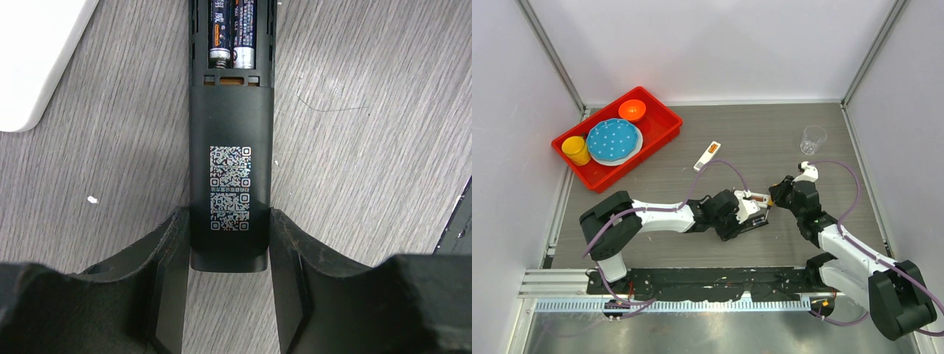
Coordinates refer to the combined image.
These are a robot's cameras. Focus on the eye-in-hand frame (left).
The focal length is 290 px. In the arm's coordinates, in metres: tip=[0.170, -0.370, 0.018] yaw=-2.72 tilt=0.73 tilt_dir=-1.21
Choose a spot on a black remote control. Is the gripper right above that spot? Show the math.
Black remote control: at (230, 132)
Spot straight below the gripper: (230, 213)
Error right in the picture ≈ 0.000 m
Error up in the picture ≈ 0.041 m
Picture right, in the arm's axes = (cos(yaw), sin(yaw)) = (cos(-2.72), sin(-2.72)) = (-0.912, -0.409)
Picture up, in the arm's axes = (-sin(yaw), cos(yaw)) = (0.409, -0.912)
Move = error right · picture right + error up · picture up = 0.000 · (-0.912, -0.409) + 0.041 · (0.409, -0.912) = (0.017, -0.037) m
Target = tip + move = (0.170, -0.370) + (0.017, -0.037) = (0.187, -0.407) m
Length of the move = √(0.017² + (-0.037)²) = 0.041 m
Lined up (within 0.02 m)? 0.041 ≥ 0.02, so no
